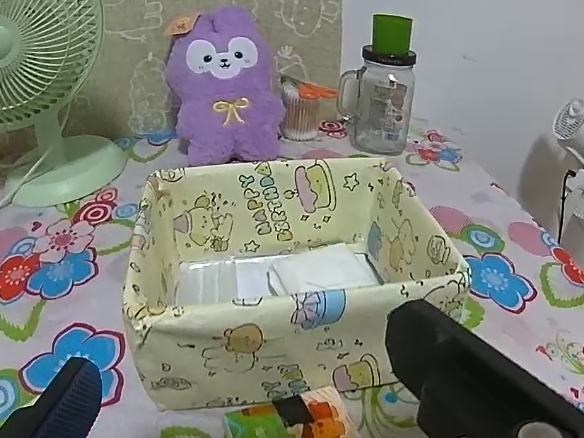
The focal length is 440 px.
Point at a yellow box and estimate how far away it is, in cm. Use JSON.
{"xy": [246, 352], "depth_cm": 22.9}
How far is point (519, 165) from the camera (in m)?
0.80
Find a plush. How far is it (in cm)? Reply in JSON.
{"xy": [218, 67], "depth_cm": 51.0}
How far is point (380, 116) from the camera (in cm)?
54.3
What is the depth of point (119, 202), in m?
0.48
